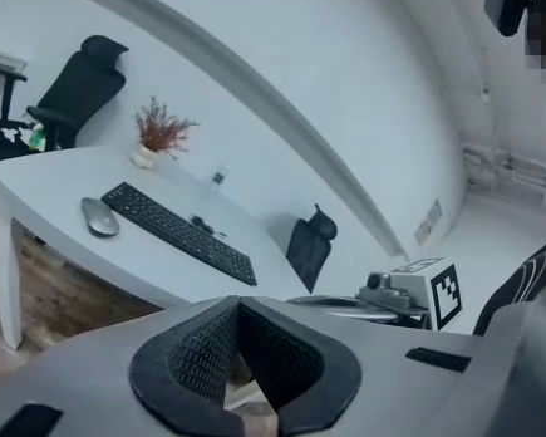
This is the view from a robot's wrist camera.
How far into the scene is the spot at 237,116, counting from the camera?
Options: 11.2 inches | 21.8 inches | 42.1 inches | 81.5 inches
42.1 inches

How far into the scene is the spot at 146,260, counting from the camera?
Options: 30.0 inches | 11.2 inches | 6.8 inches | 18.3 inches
11.2 inches

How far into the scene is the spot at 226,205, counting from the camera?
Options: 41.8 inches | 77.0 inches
41.8 inches

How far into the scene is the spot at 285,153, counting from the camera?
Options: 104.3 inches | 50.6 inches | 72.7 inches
50.6 inches

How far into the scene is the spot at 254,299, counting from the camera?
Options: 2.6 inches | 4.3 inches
4.3 inches

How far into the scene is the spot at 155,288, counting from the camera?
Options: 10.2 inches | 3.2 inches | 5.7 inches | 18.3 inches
10.2 inches

